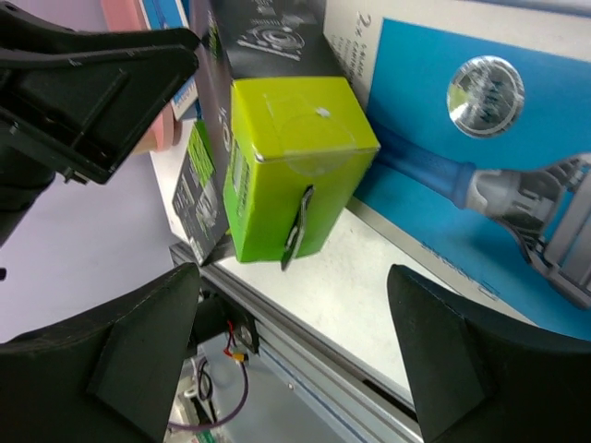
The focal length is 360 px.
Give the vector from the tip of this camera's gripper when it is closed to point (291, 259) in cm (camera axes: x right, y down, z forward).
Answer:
(0.2, 0.3, 4.9)

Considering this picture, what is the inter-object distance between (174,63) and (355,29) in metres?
0.094

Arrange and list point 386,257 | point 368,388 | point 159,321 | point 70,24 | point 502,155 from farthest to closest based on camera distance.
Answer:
1. point 70,24
2. point 368,388
3. point 386,257
4. point 502,155
5. point 159,321

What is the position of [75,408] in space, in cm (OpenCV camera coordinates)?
(-4.1, 3.6, 6.8)

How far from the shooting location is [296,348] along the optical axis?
1.356ft

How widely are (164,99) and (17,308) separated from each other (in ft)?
2.286

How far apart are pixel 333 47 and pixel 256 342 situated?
0.437m

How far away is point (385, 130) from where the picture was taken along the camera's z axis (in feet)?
0.579

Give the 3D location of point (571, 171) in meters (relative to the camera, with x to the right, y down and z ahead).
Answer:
(0.090, -0.016, 0.116)

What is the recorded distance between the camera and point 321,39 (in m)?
0.186

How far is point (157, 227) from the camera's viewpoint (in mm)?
801

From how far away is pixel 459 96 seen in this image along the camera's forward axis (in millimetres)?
139

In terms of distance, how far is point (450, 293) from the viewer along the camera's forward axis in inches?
4.14

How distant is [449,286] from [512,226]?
0.045 m

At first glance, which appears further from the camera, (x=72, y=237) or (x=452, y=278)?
(x=72, y=237)

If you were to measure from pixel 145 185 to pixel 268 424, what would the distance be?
1.724ft

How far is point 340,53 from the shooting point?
184 mm

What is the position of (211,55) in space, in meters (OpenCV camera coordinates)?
(-0.047, -0.094, 0.206)

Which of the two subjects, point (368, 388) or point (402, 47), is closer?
point (402, 47)

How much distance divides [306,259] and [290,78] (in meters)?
0.203

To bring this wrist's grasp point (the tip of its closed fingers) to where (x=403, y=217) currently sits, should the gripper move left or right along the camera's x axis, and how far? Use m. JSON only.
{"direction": "right", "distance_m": 0.058}

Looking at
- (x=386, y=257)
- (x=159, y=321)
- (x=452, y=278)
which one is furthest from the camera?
(x=386, y=257)

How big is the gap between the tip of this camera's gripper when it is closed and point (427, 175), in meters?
0.076

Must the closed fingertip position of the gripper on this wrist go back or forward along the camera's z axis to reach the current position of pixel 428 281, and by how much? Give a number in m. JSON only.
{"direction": "back", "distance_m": 0.032}

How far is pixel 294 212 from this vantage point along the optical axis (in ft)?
0.596

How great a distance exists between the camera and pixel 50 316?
0.710 metres

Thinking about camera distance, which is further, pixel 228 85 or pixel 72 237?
pixel 72 237
